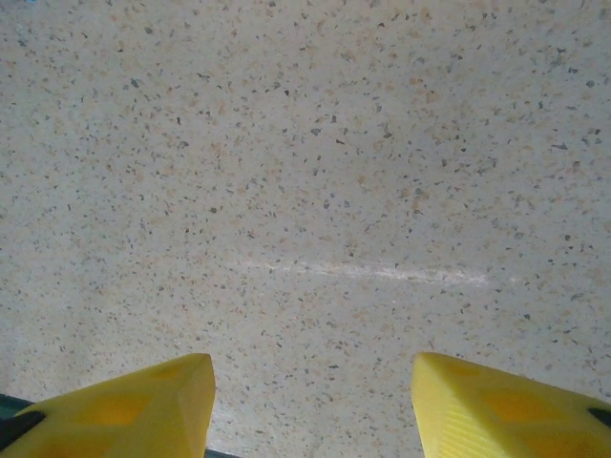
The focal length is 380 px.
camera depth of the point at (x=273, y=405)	0.240 m
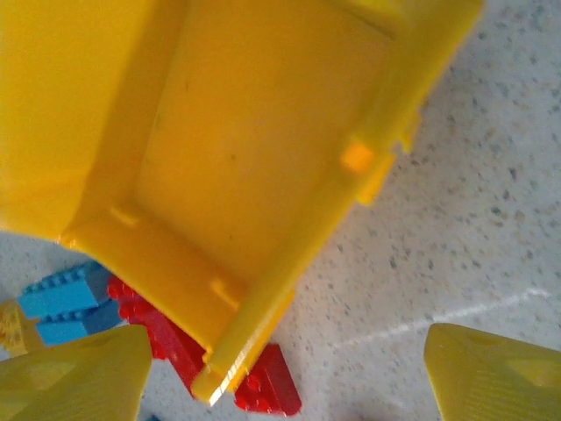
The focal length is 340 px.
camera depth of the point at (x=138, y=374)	0.087 m
